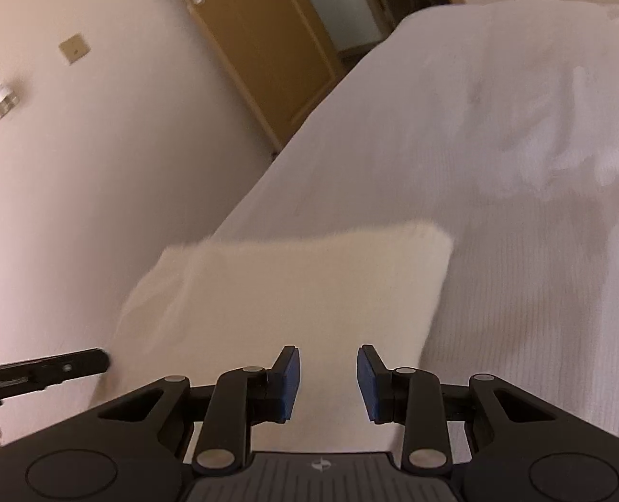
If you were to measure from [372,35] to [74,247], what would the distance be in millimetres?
2506

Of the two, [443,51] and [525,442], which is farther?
[443,51]

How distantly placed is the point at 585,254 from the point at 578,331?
0.049 metres

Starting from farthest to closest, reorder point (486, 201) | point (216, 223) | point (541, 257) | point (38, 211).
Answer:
point (216, 223)
point (38, 211)
point (486, 201)
point (541, 257)

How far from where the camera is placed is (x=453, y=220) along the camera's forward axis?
0.227 meters

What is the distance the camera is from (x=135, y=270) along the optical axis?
103.4cm

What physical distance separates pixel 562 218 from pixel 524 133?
0.300 ft

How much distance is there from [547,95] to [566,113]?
0.035 meters

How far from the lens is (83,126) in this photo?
862 mm

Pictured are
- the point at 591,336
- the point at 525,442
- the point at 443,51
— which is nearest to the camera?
the point at 525,442

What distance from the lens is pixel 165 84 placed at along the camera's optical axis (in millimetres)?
1059

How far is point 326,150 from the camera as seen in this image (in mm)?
365

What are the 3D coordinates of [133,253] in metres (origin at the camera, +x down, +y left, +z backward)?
(0.002, 0.554, -1.030)

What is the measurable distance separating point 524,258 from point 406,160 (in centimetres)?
14.1

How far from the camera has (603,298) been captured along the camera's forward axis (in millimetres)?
142

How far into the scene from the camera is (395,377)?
0.097 metres

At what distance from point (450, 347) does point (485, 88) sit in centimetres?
27.5

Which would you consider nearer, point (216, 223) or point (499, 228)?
point (499, 228)

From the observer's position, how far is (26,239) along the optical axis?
0.751 metres

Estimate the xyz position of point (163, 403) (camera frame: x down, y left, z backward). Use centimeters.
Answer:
(3.6, 3.5, -7.5)

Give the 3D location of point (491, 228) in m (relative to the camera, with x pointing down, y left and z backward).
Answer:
(-0.016, -0.116, -0.208)

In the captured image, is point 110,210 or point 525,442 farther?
point 110,210

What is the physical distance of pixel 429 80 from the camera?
0.375 meters
